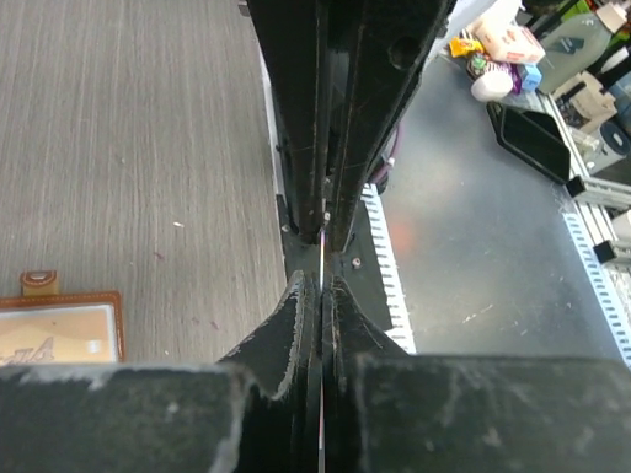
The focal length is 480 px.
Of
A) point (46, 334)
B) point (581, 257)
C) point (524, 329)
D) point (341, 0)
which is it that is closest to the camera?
point (341, 0)

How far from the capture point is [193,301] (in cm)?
39.6

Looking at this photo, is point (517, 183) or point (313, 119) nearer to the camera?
point (313, 119)

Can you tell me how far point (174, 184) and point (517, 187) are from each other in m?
0.486

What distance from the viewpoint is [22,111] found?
0.404 metres

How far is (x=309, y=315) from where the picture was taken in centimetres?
10.4

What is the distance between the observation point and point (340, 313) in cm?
10.3

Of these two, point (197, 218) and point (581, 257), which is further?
point (581, 257)

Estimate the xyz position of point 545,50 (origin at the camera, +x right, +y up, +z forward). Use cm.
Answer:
(40.7, 32.9, 82.8)

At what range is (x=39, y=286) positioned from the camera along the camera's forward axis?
327 millimetres

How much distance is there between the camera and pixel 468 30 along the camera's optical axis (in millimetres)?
773

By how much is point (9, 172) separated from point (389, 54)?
1.170ft

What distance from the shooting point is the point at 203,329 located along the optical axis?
0.389 meters

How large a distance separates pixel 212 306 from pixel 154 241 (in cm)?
7.2

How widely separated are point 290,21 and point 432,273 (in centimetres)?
44.2

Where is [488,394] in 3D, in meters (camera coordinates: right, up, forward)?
(0.012, -0.011, 0.032)

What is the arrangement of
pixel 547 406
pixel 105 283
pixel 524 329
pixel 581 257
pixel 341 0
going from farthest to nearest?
pixel 581 257 → pixel 524 329 → pixel 105 283 → pixel 341 0 → pixel 547 406

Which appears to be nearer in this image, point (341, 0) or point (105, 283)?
point (341, 0)

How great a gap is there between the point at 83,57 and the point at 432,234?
1.336 feet

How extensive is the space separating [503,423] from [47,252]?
392 mm

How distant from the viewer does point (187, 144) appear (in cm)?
46.5

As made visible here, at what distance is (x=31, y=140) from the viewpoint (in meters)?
0.395

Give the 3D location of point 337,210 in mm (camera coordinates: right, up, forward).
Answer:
(8, 9, 164)
